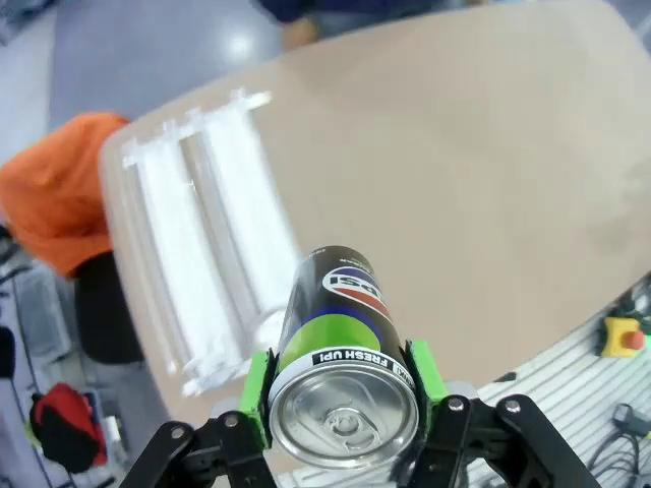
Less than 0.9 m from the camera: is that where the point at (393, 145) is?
Yes
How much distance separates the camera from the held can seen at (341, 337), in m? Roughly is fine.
0.12 m
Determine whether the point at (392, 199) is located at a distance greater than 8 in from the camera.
Yes
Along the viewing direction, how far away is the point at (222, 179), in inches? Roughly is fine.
20 in
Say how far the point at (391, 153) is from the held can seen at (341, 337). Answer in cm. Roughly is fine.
44 cm
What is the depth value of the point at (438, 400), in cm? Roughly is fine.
11 cm
